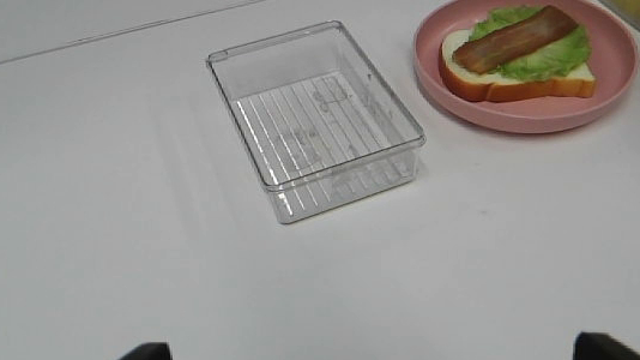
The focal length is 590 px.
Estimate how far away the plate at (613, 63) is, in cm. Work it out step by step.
True size: about 20.3 cm
Edges: (415, 61), (638, 61)
Apparent size = 638 - 415 = 223 px
Distance from the camera = focal length * true size / apparent size = 590 * 20.3 / 223 = 53.7 cm
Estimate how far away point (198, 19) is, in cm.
66.9
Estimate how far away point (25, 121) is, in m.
0.559
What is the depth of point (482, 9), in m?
0.631
